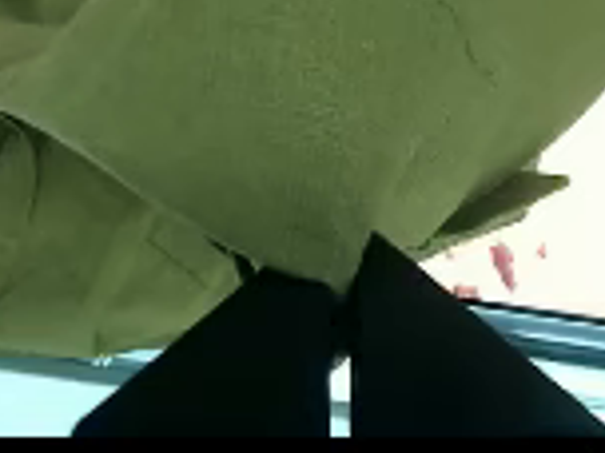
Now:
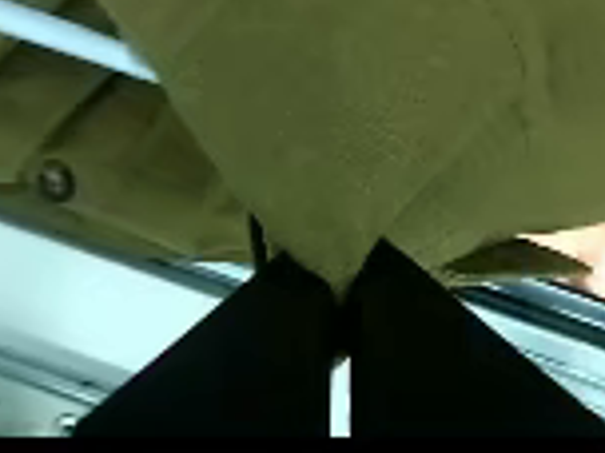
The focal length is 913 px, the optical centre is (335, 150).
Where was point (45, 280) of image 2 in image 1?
out of view
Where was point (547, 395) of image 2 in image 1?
on the gripper
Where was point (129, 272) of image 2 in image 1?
[34, 380]
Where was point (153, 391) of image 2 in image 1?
on the gripper
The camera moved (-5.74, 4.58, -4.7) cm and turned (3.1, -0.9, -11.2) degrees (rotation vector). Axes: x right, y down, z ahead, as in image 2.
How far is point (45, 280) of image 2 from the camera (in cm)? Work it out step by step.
Same point in image 1: out of view, so can't triangulate
Depth by eye: about 54.4 cm
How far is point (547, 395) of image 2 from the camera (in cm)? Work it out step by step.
Same point in image 1: it moves with the camera, so can't triangulate
Depth by eye: about 15.4 cm
